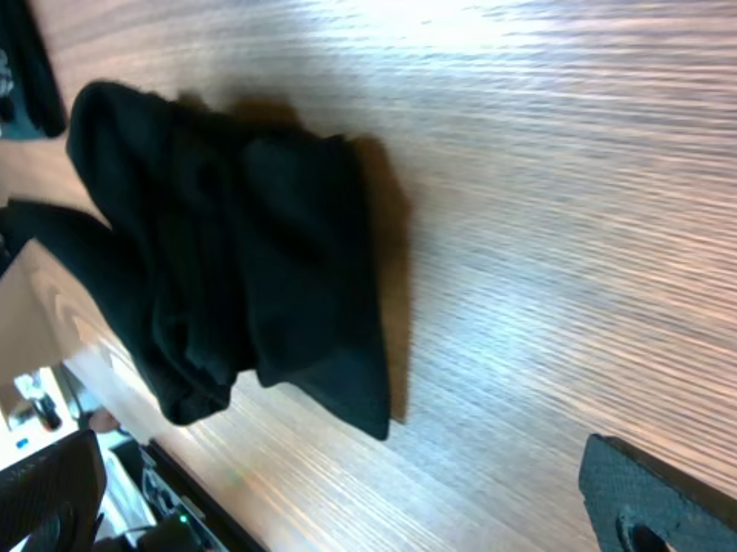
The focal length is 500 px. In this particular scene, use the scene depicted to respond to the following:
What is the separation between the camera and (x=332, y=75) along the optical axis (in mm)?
210

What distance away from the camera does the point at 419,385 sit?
0.249 metres

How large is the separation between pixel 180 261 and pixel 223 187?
40 millimetres

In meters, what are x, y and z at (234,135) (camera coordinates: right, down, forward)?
(-0.065, -0.068, 0.237)

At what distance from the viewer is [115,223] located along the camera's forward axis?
0.237 m

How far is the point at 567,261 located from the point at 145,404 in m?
0.602

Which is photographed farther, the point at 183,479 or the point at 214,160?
the point at 183,479

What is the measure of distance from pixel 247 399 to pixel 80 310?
1.346ft

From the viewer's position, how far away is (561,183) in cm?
16.3

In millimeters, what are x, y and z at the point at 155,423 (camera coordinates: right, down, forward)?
(-273, 190, 629)

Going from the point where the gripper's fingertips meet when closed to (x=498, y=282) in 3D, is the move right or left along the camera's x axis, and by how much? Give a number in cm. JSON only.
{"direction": "right", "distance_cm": 5.3}

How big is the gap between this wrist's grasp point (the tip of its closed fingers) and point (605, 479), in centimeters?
4.6

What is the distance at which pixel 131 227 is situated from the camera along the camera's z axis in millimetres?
233

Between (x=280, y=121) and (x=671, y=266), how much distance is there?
179 mm

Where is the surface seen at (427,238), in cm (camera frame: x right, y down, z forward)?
(2.5, -1.6, 21.0)

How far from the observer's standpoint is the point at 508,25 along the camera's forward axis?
6.08 inches

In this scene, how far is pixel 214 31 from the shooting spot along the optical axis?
0.252 m

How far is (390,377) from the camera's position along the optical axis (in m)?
0.261

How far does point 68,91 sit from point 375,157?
1.125 feet

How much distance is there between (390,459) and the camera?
0.954 ft

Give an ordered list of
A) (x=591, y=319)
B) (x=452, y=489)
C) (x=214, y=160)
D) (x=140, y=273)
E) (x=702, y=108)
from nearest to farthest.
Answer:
(x=702, y=108)
(x=591, y=319)
(x=214, y=160)
(x=140, y=273)
(x=452, y=489)

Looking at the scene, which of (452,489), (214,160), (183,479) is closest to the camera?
(214,160)

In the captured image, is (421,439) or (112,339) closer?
(421,439)

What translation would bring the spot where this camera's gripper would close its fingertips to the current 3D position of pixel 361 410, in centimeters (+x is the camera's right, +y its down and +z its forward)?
(-0.1, 3.7, 17.0)

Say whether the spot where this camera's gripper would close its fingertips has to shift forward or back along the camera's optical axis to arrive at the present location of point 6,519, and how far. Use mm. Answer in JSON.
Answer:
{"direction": "back", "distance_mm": 29}

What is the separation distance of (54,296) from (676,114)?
84.7cm

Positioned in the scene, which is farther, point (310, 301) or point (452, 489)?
point (452, 489)
